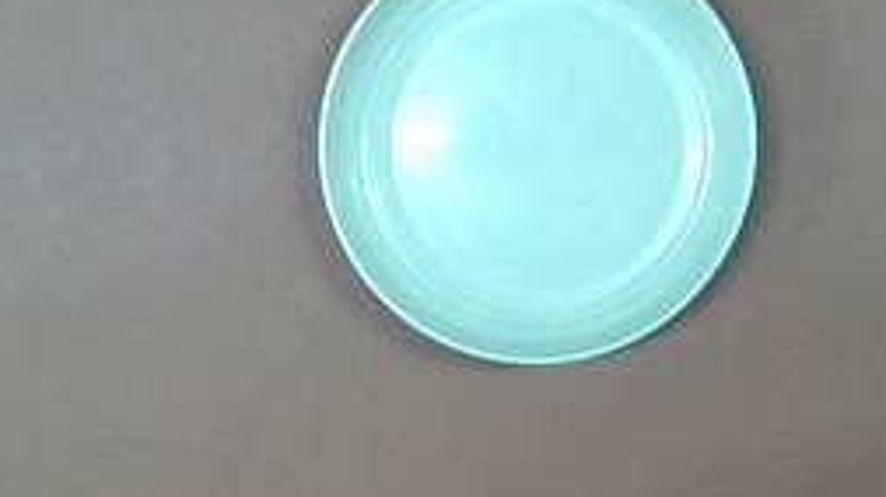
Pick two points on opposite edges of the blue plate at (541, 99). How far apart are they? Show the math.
Actual span ≈ 20.0 cm
Opposite edges: (320, 143), (754, 143)
Span in pixels = 754 - 320 = 434 px
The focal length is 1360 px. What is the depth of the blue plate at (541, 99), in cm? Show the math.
Depth = focal length * actual span / span in pixels = 1360 * 20.0 / 434 = 62.7 cm
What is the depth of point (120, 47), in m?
0.655
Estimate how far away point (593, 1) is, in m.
0.628
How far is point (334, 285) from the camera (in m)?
0.660
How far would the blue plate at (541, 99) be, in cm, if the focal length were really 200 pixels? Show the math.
Depth = focal length * actual span / span in pixels = 200 * 20.0 / 434 = 9.2 cm
